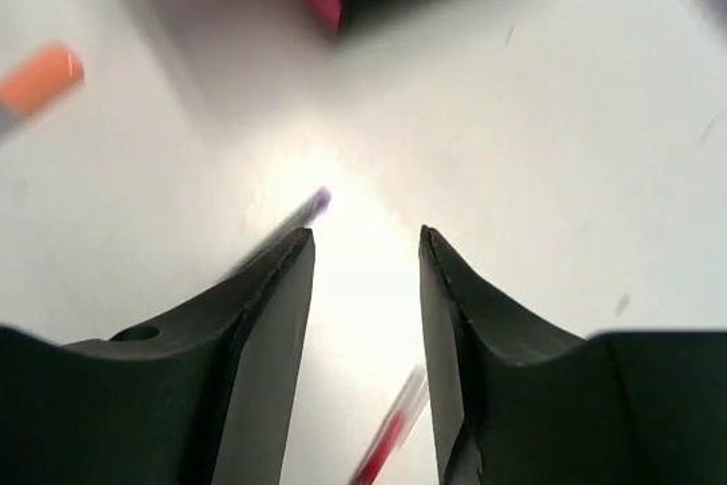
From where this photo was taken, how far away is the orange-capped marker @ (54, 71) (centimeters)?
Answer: 29.9 centimeters.
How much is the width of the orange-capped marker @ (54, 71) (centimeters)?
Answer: 2.8 centimeters.
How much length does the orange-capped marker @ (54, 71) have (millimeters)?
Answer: 47 millimeters.
